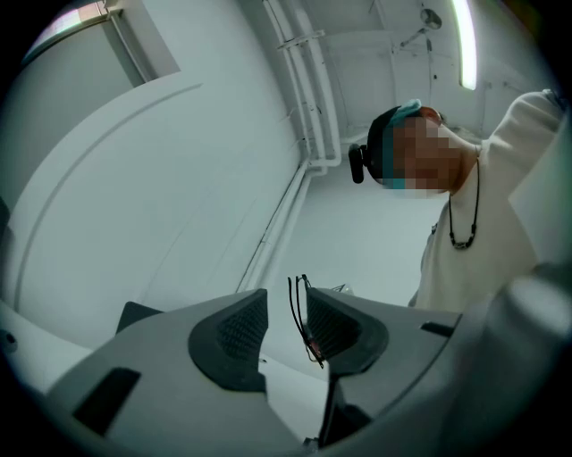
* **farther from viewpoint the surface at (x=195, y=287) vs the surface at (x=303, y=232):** The surface at (x=303, y=232)
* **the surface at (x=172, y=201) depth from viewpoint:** 456 millimetres
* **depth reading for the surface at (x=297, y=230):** 1244 millimetres
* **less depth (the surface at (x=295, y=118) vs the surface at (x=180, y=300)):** The surface at (x=180, y=300)
